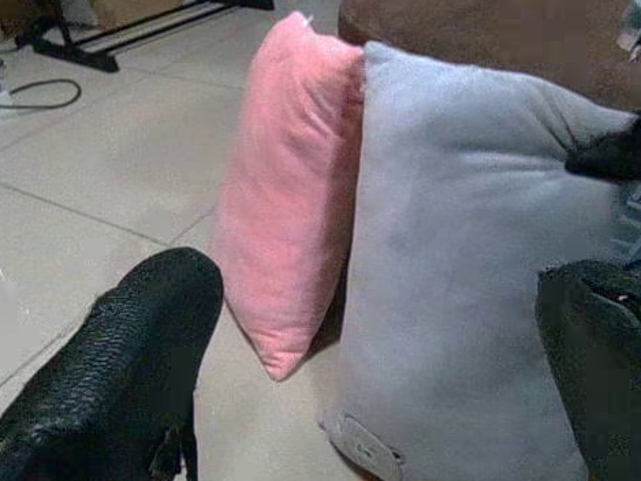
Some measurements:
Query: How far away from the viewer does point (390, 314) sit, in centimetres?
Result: 46.7 cm
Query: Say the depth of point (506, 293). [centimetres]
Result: 39.7 cm
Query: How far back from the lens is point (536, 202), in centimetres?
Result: 37.4 cm
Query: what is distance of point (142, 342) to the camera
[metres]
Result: 0.067 m
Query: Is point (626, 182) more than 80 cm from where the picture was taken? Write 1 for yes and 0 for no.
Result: 0
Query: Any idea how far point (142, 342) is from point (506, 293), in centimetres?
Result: 36.5 cm
